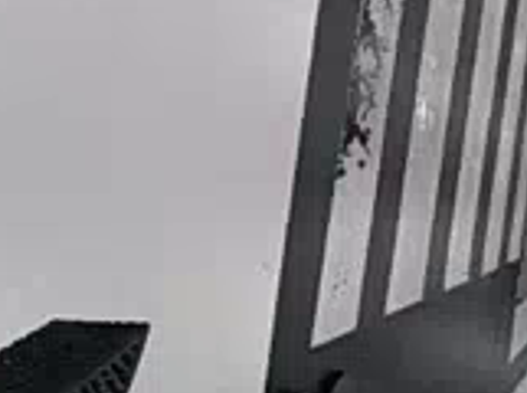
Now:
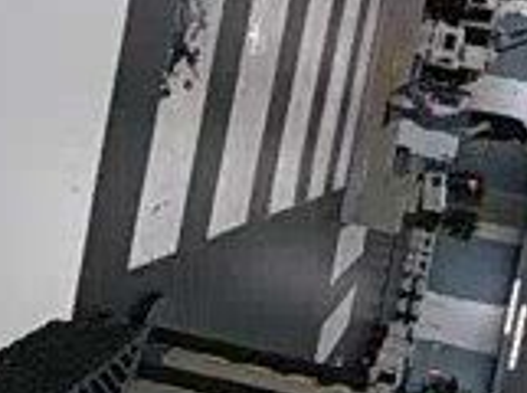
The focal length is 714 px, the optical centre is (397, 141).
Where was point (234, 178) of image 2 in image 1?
[409, 253]
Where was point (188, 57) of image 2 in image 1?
[360, 137]
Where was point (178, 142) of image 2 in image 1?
[354, 219]
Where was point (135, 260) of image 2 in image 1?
[318, 338]
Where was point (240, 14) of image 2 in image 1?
[407, 92]
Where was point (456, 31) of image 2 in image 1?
out of view
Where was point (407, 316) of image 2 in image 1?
out of view
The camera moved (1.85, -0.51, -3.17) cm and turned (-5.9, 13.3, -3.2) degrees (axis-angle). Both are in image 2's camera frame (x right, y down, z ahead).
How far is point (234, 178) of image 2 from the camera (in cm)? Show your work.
Match in image 1: (409, 253)
Lens distortion: small
Without the rotation = (409, 253) rotated by (5.9, -13.3, 3.2) degrees = (237, 176)
Disparity in x = 237 - 234 = 3 px, too small to triangulate
Depth ≈ 343.7 cm
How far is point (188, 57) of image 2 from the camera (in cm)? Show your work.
Match in image 1: (360, 137)
Lens distortion: small
Without the rotation = (360, 137) rotated by (5.9, -13.3, 3.2) degrees = (190, 54)
Disparity in y = 54 - 57 = -3 px, too small to triangulate
Depth ≈ 264.0 cm
